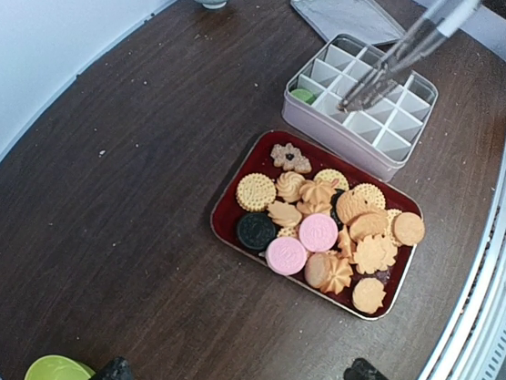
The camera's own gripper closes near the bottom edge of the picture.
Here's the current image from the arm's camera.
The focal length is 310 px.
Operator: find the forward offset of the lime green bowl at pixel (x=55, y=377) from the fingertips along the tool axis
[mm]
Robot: roughly 126 mm
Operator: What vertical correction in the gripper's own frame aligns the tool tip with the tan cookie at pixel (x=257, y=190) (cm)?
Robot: down by 3.4 cm
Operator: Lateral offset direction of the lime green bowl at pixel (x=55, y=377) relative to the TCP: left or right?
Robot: left
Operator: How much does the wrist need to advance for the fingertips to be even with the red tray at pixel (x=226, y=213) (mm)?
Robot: roughly 273 mm
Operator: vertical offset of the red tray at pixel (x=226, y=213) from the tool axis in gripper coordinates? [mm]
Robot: down by 58 mm
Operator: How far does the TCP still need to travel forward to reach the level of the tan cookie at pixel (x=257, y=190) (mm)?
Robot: roughly 287 mm
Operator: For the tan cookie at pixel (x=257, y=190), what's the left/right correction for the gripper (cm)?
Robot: right by 2.2 cm
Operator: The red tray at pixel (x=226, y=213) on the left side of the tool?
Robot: yes
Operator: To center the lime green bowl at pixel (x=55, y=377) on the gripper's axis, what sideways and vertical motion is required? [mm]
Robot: left by 223 mm / down by 212 mm
